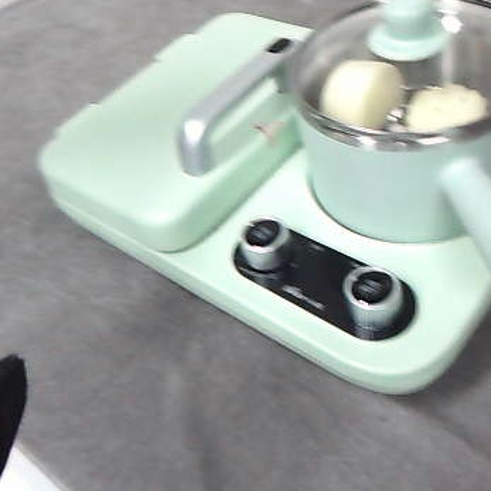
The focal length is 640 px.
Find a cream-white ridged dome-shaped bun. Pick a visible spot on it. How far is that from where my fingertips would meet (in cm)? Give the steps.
Where the fingertips would meet: at (265, 374), depth ≈ 12.3 cm
Cream-white ridged dome-shaped bun: at (364, 89), depth ≈ 42.8 cm
Forward = object depth - fingertip depth = 42.8 - 12.3 = 30.5 cm
Right of the fingertips ≈ 6.9 cm
Down from the fingertips ≈ -11.8 cm
Straight-line distance = √(forward² + right² + down²) = √(30.5² + 6.9² + (-11.8)²) = 33.4 cm
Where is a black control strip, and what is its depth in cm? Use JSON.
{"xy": [310, 280], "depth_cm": 41.1}
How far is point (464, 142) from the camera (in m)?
0.360
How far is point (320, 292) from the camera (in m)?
0.404
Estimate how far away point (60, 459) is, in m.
0.419
